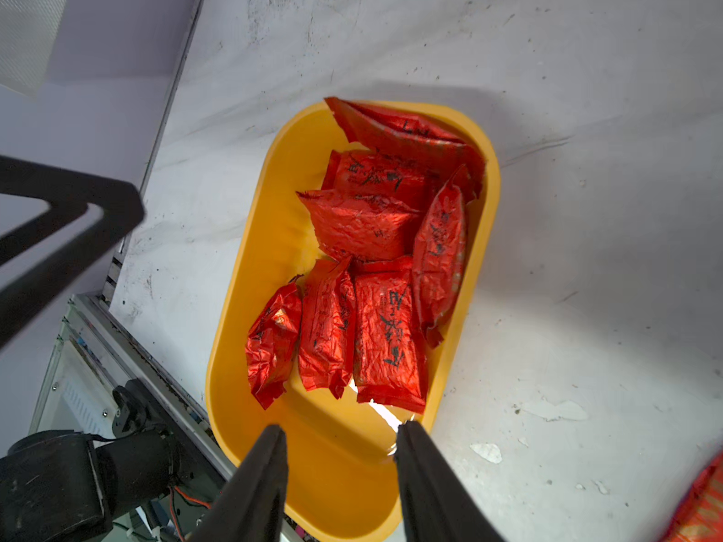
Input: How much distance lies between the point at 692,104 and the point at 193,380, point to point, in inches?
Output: 17.5 inches.
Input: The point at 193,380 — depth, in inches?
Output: 13.0 inches.
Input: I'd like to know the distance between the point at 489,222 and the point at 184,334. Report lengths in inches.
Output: 13.3 inches.
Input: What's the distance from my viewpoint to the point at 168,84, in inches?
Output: 17.6 inches.
